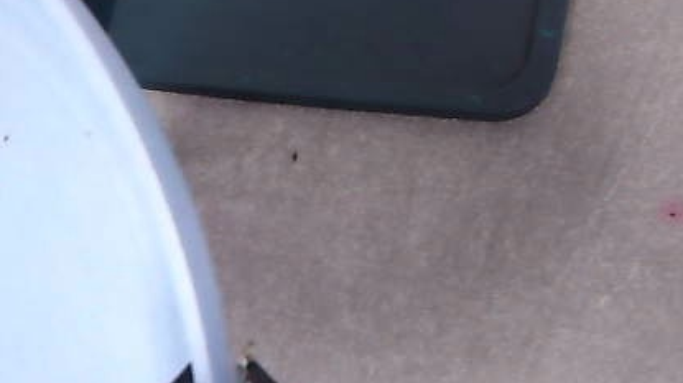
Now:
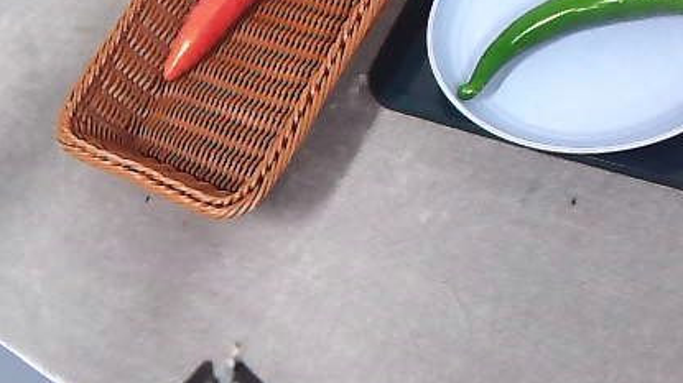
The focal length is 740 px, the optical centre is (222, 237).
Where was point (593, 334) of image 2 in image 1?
[344, 320]
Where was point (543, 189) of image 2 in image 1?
[260, 148]
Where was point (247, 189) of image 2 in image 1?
out of view
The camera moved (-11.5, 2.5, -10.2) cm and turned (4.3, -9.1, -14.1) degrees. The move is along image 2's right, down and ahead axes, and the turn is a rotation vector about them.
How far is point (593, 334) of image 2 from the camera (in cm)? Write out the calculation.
In image 1: (344, 320)
Lens distortion: small
Corrected for the turn = (344, 320) rotated by (-4.3, 9.1, 14.1) degrees = (438, 424)
Disparity in x = 438 - 593 = -155 px
Pixels from centre = 438 - 222 = 216 px
Depth = (focal length * move right - pixels from centre * move ahead) / disparity = (740 * (-11.5) - 216 * (-10.2)) / (-155) = (-8510 - (-2203.2)) / (-155) = -6306.8 / (-155) = 40.7 cm
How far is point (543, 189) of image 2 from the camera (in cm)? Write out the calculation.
In image 1: (260, 148)
Lens distortion: small
Corrected for the turn = (260, 148) rotated by (-4.3, 9.1, 14.1) degrees = (392, 229)
Disparity in x = 392 - 543 = -151 px
Pixels from centre = 392 - 222 = 170 px
Depth = (focal length * move right - pixels from centre * move ahead) / disparity = (740 * (-11.5) - 170 * (-10.2)) / (-151) = (-8510 - (-1734)) / (-151) = -6776 / (-151) = 44.9 cm
